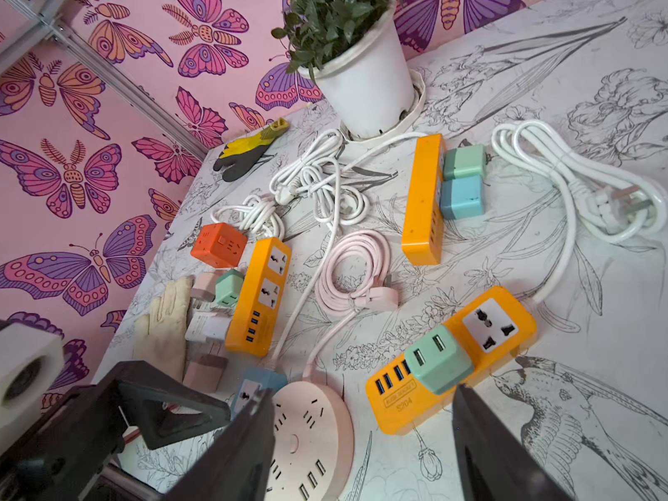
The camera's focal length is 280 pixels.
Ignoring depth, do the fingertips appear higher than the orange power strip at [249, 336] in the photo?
No.
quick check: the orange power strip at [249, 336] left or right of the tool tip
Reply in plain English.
In this image, the orange power strip at [249, 336] sits on the gripper's left.
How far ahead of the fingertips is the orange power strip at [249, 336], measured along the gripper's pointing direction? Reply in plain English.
To be level with the orange power strip at [249, 336], the gripper must still advance 216 mm.
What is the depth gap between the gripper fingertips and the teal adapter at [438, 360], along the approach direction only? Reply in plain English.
The remaining forward travel before the fingers are even with the teal adapter at [438, 360] is 87 mm.
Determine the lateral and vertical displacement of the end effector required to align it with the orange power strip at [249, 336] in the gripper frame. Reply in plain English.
In gripper coordinates, pointing the fingers straight at the orange power strip at [249, 336] calls for a shift of 150 mm to the left and 176 mm down.
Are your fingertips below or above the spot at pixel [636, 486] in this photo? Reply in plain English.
The fingertips appear above the spot at pixel [636, 486] in the photo.
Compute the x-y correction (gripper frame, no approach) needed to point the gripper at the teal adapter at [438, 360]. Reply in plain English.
In the tool frame, pointing the fingers straight at the teal adapter at [438, 360] calls for a shift of 54 mm to the right and 75 mm down.
